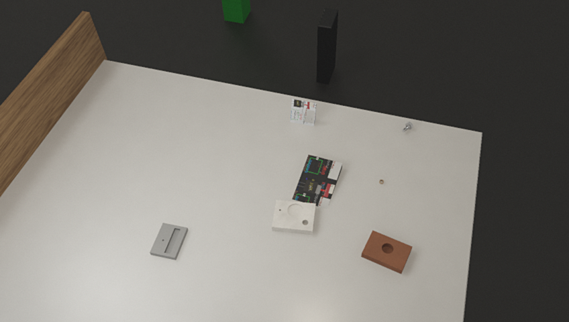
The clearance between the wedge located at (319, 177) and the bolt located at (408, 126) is 182 mm.
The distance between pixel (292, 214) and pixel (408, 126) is 373 mm.
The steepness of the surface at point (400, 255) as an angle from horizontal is 0°.
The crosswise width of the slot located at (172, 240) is 13 mm.
